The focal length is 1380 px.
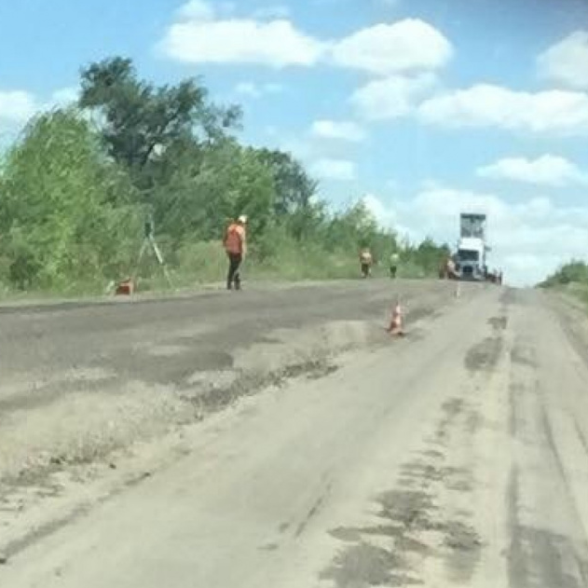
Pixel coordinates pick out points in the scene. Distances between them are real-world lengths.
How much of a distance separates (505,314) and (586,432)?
22624 mm

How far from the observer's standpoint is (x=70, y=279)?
3462cm

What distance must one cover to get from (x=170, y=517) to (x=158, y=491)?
30.4 inches

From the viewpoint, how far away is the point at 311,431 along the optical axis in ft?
37.7

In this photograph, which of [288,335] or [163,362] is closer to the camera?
[163,362]

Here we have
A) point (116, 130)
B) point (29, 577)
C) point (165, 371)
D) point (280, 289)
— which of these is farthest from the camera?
point (116, 130)

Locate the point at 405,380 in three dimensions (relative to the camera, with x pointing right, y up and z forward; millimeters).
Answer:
(1310, -1015, 16172)

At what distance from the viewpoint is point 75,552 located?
6835mm

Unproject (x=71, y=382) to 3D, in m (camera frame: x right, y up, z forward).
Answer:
(-2.10, -0.83, 13.03)

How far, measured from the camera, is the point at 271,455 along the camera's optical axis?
33.4ft

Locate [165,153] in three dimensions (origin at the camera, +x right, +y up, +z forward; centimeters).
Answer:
(-504, 551, 5421)

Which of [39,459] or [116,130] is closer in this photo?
[39,459]

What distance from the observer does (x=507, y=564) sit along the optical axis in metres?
7.19

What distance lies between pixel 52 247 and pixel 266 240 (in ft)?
108

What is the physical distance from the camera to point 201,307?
979 inches

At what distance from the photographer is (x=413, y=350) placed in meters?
20.7

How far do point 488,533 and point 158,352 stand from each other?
8887 millimetres

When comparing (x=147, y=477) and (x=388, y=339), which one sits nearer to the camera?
(x=147, y=477)

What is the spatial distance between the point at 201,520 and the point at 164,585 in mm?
1403

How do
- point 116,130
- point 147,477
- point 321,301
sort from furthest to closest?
point 116,130
point 321,301
point 147,477

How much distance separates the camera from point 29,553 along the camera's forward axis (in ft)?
22.2

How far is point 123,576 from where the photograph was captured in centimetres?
644

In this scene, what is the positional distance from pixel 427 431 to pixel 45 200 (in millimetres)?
23170
